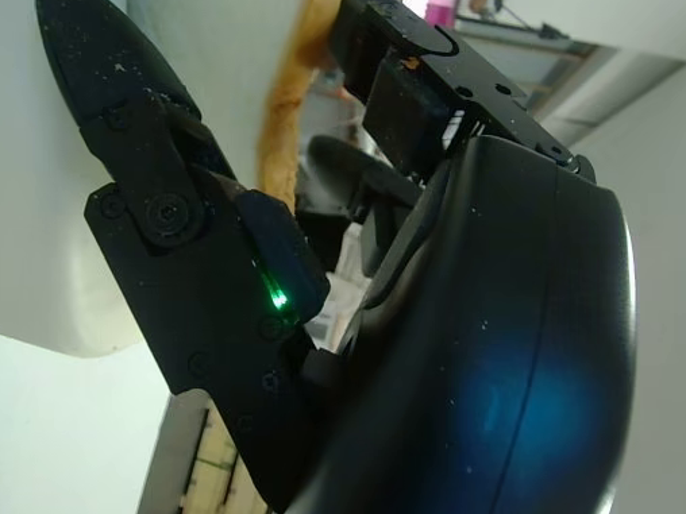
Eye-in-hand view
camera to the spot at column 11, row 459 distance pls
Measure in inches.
roughly 11.8 inches

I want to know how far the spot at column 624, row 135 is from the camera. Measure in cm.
roughly 282.0 centimetres

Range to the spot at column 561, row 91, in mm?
roughly 3168 millimetres

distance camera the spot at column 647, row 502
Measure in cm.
roughly 171.0 centimetres

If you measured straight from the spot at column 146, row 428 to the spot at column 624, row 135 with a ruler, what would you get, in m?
roughly 3.401 metres

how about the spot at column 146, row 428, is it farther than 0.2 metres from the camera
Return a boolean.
true

